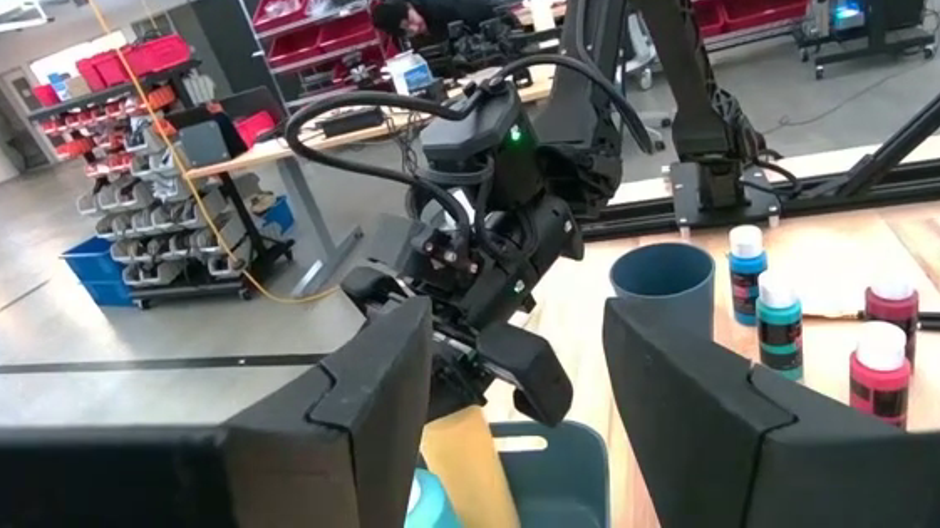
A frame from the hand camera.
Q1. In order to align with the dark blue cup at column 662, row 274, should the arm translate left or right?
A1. right

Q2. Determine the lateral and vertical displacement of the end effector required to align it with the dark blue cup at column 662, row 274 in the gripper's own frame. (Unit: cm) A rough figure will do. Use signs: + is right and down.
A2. 16, 15

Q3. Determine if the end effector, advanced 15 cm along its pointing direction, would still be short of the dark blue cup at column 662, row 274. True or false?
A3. True

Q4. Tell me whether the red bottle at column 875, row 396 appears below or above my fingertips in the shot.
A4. Below

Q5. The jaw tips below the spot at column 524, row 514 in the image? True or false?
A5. False

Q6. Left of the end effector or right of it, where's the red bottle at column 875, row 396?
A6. right

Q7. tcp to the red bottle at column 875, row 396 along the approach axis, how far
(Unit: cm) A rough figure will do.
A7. 21

